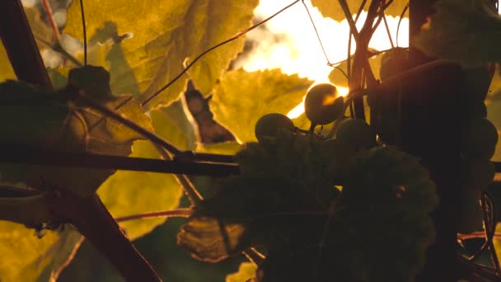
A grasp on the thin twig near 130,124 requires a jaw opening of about 0.3 cm.
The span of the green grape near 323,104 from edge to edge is 1.6 cm.
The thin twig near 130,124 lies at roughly 33.1 cm from the camera.
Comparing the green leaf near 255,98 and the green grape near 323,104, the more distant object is the green leaf.
